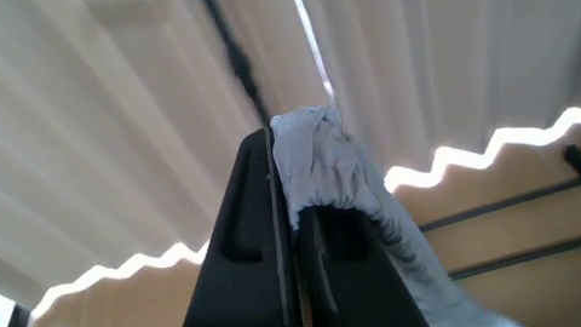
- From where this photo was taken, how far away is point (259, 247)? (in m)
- Approximately 0.075m
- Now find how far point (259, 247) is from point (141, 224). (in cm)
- Approximately 125.3cm
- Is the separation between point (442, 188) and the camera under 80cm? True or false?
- False
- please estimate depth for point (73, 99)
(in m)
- Approximately 0.853m
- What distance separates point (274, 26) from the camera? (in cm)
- Approximately 84.0cm
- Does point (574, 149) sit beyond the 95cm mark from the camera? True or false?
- True
